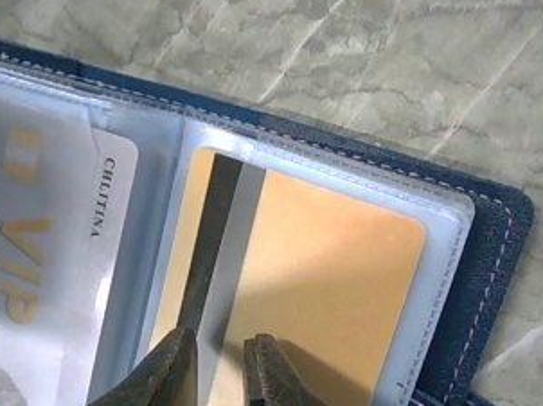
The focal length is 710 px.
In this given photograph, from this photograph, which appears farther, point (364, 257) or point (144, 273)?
point (144, 273)

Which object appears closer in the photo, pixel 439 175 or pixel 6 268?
pixel 439 175

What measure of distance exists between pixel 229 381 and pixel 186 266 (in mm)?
27

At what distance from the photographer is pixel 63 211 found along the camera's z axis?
0.16 m

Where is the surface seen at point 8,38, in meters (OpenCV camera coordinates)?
(-0.065, -0.040, 0.174)

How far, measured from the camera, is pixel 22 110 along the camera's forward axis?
157 millimetres

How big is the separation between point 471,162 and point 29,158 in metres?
0.10

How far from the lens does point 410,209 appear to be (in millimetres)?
133

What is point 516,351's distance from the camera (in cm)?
14.0

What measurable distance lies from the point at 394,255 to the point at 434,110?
3.0cm

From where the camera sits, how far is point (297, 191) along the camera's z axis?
14.4 centimetres

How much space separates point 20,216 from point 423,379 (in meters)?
0.10

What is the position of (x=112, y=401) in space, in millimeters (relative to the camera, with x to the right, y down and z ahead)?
(-23, 29, 101)

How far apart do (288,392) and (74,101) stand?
0.280 ft

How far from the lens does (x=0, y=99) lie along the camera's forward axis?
0.16 m

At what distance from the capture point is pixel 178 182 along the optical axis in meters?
0.16

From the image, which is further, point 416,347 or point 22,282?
point 22,282

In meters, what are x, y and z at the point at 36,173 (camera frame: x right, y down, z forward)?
(-0.053, -0.007, 0.157)

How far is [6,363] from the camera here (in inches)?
6.51

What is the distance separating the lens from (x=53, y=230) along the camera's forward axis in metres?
0.16
